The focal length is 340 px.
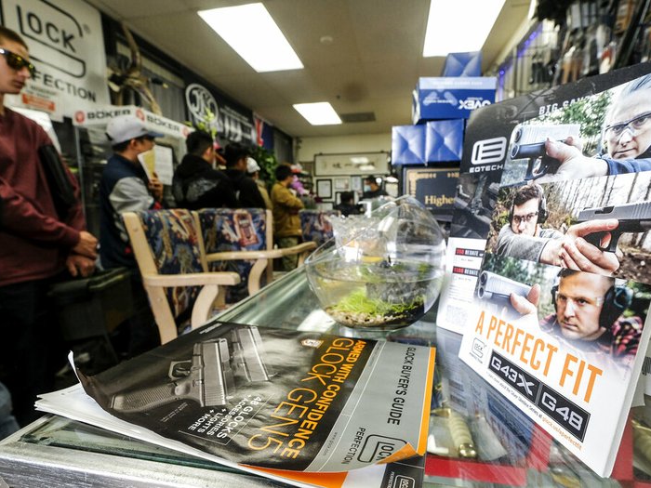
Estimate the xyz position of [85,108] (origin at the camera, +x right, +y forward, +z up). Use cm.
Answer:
(-193, 283, 109)

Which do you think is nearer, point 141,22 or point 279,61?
point 141,22

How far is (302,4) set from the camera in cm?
282

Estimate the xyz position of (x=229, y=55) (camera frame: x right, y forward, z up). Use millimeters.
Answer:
(-1050, 3794, 2070)

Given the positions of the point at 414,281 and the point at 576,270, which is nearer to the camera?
the point at 576,270

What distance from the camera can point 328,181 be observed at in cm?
847

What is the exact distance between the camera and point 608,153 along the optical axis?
289 millimetres

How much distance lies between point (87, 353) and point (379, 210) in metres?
1.26

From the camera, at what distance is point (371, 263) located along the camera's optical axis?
2.14ft

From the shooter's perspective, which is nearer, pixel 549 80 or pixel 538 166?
pixel 538 166

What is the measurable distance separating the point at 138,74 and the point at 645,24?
353 centimetres

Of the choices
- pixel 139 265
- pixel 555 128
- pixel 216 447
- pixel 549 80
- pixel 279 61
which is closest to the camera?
pixel 216 447

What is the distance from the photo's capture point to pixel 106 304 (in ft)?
4.24

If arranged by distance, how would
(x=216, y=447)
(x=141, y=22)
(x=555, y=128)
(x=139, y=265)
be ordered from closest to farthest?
(x=216, y=447) < (x=555, y=128) < (x=139, y=265) < (x=141, y=22)

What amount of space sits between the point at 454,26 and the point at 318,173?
5.39 meters

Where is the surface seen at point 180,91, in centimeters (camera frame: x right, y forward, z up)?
(-170, 412, 180)

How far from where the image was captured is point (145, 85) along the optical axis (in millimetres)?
3208

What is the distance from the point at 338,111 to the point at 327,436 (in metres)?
6.22

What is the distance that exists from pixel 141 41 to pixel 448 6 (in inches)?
116

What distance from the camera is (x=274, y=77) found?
442cm

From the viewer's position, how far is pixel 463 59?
1.11 m

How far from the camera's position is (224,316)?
0.60 m

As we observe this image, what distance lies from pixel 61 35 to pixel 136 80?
535mm
